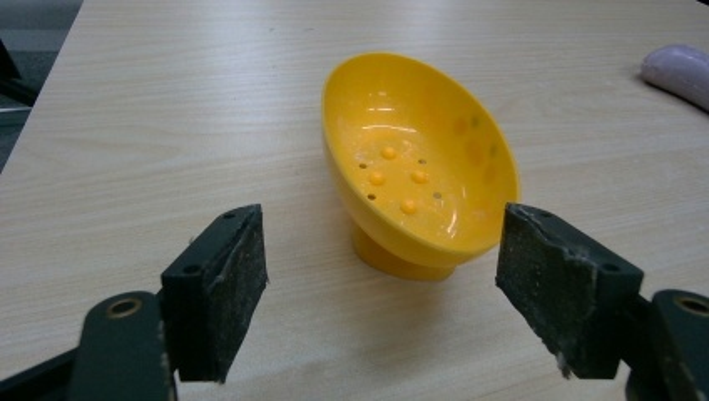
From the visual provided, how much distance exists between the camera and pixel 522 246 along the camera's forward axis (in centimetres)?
9.1

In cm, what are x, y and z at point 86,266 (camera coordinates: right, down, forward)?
(-11.4, 2.8, 15.3)

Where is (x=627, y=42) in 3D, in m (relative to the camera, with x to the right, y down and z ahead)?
(0.310, -0.179, 0.407)

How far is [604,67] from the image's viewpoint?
35.3 centimetres

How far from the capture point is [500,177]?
0.15 meters

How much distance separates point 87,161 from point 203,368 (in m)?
0.18

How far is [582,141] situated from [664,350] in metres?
0.25

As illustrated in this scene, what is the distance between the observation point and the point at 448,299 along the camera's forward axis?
163mm

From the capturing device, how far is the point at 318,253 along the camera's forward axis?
172 mm

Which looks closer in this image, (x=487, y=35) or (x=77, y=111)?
(x=77, y=111)

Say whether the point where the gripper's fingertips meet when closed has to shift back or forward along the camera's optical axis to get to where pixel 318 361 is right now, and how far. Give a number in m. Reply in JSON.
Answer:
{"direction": "forward", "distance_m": 0.025}

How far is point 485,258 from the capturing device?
0.596 ft

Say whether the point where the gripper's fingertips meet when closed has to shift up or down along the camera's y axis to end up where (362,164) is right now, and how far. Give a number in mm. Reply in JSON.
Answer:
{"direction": "up", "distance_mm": 26}

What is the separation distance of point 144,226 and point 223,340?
12.3 cm

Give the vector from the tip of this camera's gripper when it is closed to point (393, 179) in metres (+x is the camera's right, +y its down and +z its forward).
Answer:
(0.010, -0.018, 0.064)

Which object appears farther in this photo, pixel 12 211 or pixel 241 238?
pixel 12 211

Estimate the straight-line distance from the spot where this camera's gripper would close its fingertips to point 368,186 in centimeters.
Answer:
6.1

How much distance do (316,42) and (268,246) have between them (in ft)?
0.71

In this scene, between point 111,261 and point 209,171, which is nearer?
point 111,261

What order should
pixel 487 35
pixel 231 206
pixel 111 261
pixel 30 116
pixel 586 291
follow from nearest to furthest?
pixel 586 291 < pixel 111 261 < pixel 231 206 < pixel 30 116 < pixel 487 35

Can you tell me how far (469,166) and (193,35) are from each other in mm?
258

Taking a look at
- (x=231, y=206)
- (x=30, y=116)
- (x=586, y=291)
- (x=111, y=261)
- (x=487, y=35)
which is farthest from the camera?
(x=487, y=35)

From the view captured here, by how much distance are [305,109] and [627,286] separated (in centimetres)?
21.5

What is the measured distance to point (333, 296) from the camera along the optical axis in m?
0.16

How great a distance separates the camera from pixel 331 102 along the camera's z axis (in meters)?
0.17

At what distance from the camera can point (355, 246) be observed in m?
0.17

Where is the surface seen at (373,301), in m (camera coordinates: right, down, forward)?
(0.008, 0.044, 0.158)
